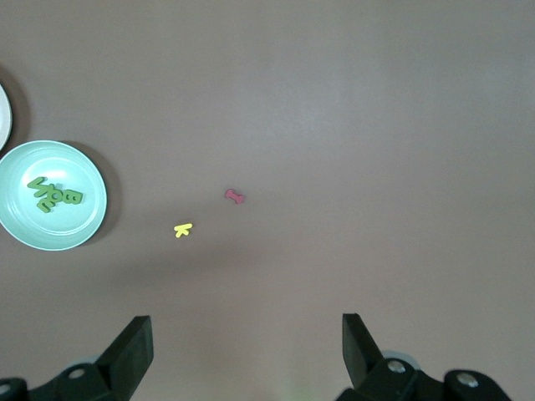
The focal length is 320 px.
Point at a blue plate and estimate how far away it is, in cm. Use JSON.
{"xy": [54, 213], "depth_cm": 59.3}
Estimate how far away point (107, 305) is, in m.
0.633
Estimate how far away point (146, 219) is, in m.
0.610
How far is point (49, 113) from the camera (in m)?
0.570
